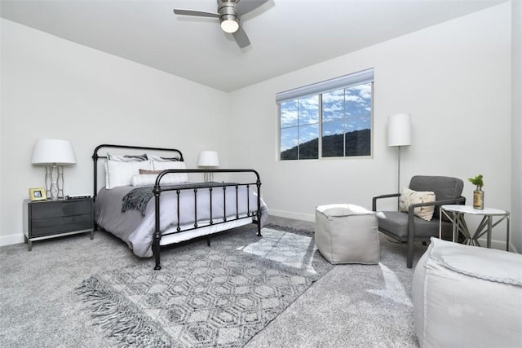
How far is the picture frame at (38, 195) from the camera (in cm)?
262.1
